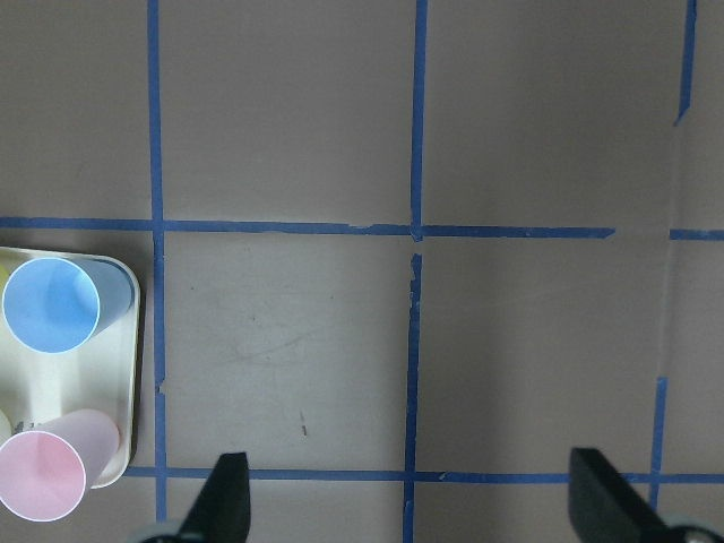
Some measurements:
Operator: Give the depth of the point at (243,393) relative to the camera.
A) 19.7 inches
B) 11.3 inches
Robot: A)
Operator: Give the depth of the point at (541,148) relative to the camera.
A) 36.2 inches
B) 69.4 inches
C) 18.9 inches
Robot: C)
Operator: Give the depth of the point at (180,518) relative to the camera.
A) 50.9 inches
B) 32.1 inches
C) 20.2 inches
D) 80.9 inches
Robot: C)
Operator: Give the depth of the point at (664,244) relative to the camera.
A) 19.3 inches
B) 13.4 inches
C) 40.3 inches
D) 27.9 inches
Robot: A)
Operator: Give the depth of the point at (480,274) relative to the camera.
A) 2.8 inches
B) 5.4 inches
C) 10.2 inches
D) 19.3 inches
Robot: D)
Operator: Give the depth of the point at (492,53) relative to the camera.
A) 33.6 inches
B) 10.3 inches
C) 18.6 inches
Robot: C)
